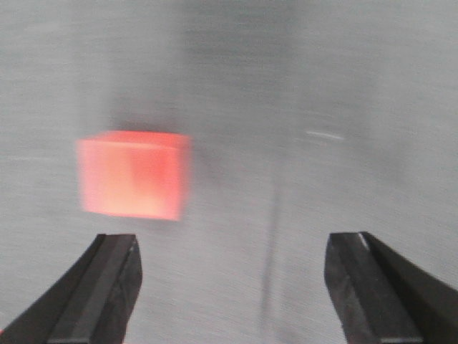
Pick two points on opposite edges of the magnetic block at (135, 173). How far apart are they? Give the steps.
Real size ≈ 6.0 cm
Edge pixels: (80, 170), (187, 177)
Apparent size = √((187 - 80)² + (177 - 170)²) = 107 px
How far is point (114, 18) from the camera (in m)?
0.18
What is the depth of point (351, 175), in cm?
18.7
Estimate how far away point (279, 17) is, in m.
0.17
